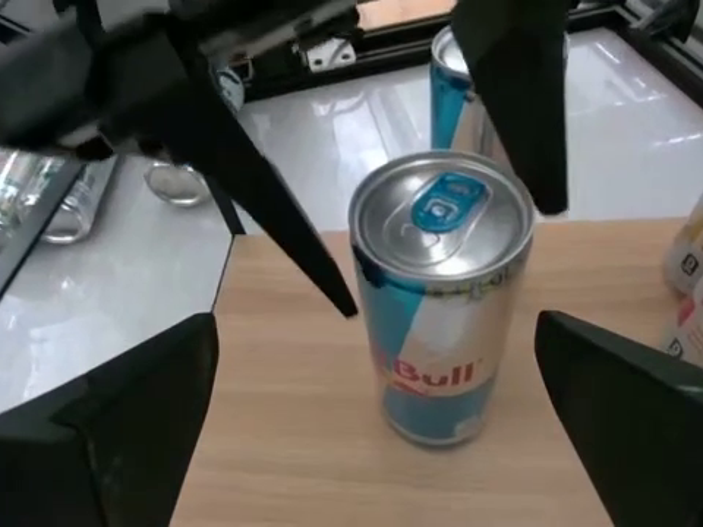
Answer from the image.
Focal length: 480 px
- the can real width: 5 cm
